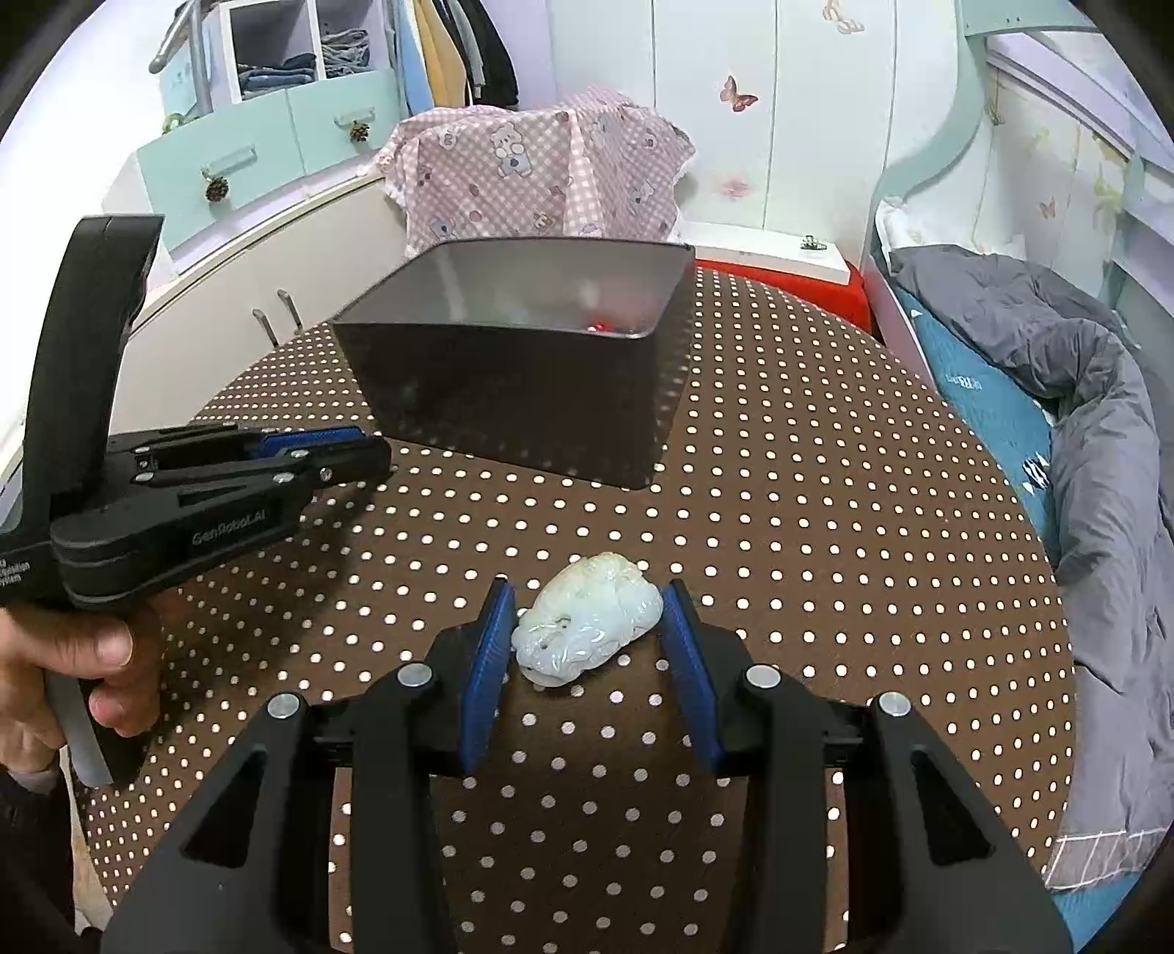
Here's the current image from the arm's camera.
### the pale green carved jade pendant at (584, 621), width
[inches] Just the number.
1.1

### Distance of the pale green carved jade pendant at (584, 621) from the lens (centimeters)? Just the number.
11.5

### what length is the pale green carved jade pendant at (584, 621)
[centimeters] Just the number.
4.1

